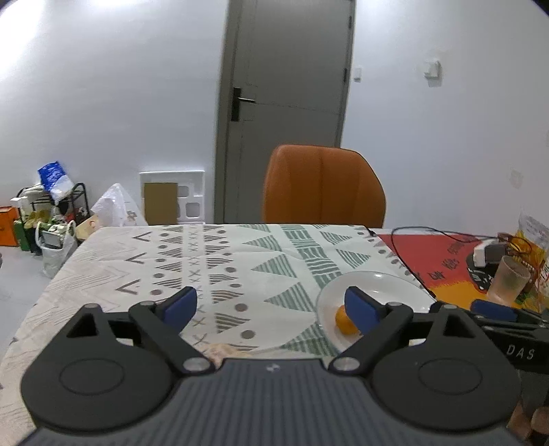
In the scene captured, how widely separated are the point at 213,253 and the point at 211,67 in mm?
1443

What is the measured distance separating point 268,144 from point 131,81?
1064mm

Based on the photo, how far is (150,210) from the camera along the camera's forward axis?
1643 millimetres

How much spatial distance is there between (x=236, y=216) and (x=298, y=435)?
1861 millimetres

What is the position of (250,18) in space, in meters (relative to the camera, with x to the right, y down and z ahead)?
(-0.142, -1.392, 1.257)

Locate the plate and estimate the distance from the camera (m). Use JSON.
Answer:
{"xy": [374, 285], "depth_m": 0.393}

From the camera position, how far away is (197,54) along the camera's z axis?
131.4 centimetres

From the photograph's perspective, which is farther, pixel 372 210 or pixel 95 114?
pixel 95 114

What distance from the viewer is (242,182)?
177.3 cm

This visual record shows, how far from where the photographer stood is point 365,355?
0.062 meters

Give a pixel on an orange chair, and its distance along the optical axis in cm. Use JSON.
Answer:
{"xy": [323, 185], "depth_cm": 89.4}

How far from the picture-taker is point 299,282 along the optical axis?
424 mm

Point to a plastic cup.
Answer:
(508, 280)

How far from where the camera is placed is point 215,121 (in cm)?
155.2

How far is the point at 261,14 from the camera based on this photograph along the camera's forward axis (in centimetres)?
125.6

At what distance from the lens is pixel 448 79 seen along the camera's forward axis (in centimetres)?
75.1

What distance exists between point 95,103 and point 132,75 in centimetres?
32.9

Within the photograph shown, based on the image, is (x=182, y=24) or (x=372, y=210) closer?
(x=372, y=210)

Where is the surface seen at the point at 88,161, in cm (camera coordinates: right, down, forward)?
(-132.5, -49.1, 143.8)

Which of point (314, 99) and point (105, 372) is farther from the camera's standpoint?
point (314, 99)
